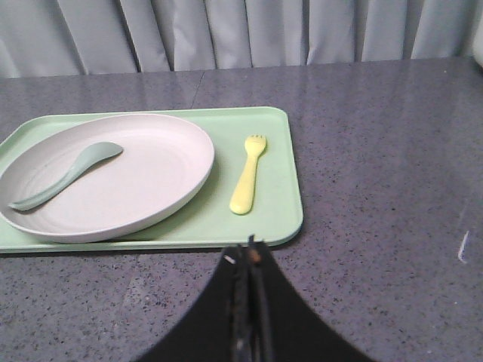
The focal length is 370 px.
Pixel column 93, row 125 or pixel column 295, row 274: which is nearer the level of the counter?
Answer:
pixel column 295, row 274
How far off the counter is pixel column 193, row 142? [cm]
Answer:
2.0
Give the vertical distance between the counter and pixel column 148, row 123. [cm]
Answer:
2.5
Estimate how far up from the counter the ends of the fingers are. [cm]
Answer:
15.3
